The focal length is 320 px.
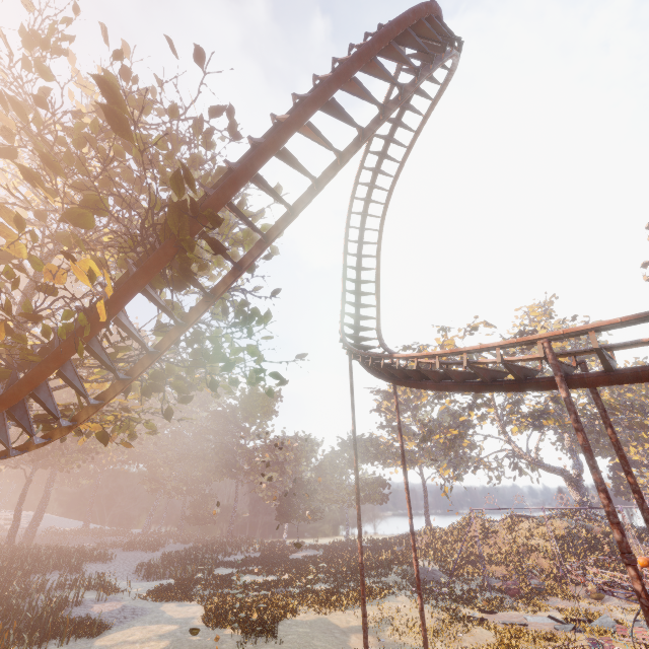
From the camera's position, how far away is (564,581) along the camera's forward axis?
96.2 ft

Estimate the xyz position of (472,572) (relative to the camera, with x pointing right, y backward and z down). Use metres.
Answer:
(14.75, -32.44, 24.78)

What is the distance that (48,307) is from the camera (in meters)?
6.68

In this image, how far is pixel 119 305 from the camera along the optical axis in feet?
23.1

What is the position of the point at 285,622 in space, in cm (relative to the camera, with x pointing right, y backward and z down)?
(-214, -1780, 1632)

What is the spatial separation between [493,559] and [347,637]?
92.0 feet

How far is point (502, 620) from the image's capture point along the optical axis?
20.8 m

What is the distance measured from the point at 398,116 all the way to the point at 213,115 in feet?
32.3

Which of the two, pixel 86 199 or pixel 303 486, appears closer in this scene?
pixel 86 199

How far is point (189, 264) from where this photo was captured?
7215 millimetres

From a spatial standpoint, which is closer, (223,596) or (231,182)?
(231,182)

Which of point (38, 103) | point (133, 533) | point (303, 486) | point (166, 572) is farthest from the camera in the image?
point (133, 533)

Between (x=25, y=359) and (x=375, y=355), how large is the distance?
1026 centimetres

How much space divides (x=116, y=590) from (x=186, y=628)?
432 inches

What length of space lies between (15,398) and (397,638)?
20.3 metres

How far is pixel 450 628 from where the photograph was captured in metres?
17.5

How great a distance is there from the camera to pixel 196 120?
11.1 metres

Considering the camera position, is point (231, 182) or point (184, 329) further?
point (184, 329)

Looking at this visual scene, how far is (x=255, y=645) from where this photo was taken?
14.8m

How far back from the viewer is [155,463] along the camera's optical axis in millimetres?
69250

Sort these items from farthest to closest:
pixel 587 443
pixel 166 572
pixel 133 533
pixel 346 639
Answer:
1. pixel 133 533
2. pixel 166 572
3. pixel 346 639
4. pixel 587 443

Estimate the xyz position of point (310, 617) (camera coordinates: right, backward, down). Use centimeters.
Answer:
(-79, -1864, 1681)

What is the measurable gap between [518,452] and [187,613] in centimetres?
3904
